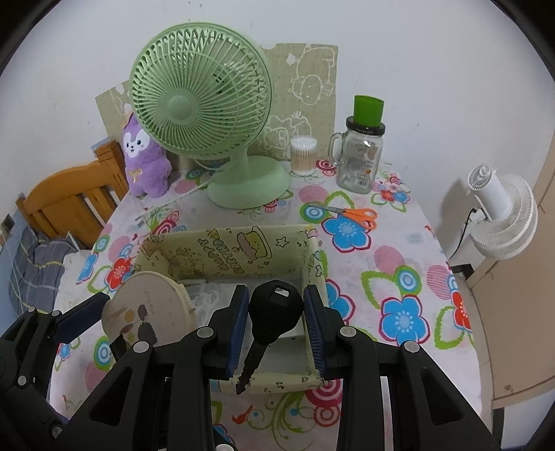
- the cotton swab jar width across: 53mm.
- depth to the floral tablecloth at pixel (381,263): 291mm.
- the black key depth: 113mm.
